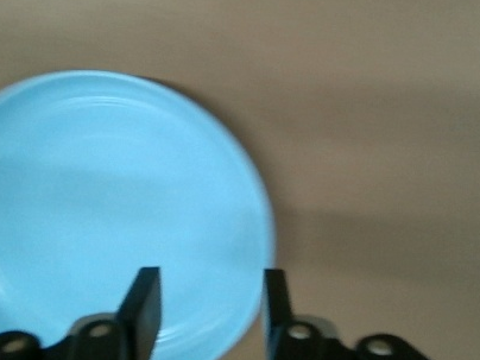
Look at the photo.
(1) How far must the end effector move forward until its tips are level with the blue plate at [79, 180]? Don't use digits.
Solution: twelve centimetres
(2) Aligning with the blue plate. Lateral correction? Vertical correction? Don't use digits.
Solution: left: nine centimetres / up: two centimetres
